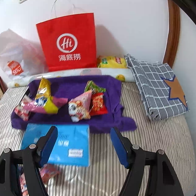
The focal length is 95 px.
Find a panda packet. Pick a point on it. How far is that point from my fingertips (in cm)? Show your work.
Where the fingertips would meet: pixel (84, 129), depth ~ 12.9 cm
Panda packet: pixel (79, 106), depth ~ 23.1 cm
Ahead = object depth - fingertip depth = 23.1 - 12.9 = 10.2 cm
Right of the fingertips ~ -1.3 cm
Down from the fingertips ~ -2.9 cm
Straight-line distance = sqrt(ahead**2 + right**2 + down**2) = sqrt(10.2**2 + (-1.3)**2 + (-2.9)**2) = 10.7 cm
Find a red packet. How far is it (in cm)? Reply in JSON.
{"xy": [97, 104], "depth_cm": 26.8}
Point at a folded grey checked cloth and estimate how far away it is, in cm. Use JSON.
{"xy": [157, 85], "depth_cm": 29.4}
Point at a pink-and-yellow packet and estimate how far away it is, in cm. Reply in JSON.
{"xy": [45, 103], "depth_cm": 24.2}
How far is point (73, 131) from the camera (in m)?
0.19
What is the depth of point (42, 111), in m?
0.24
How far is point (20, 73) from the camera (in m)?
0.38
